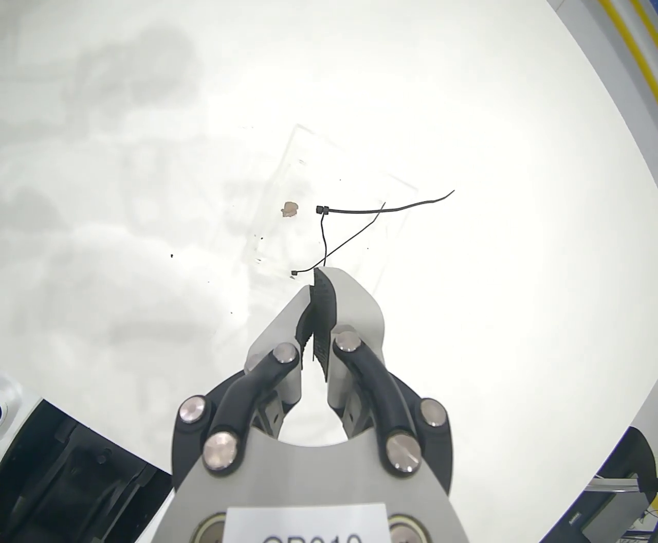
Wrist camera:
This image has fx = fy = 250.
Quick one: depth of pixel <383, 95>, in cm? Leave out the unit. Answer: 20.8
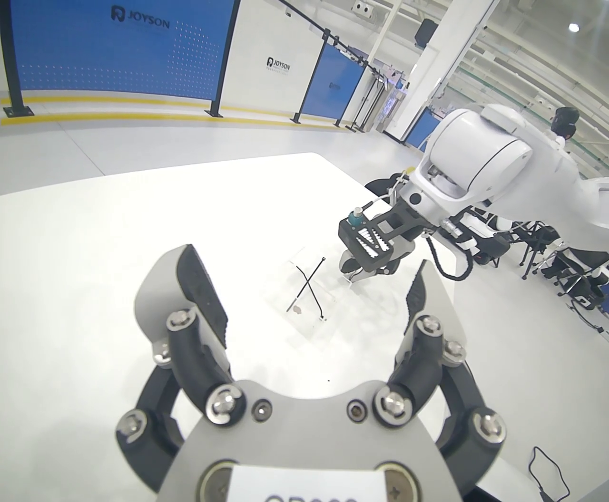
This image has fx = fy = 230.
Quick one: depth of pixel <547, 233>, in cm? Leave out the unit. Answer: 241.7
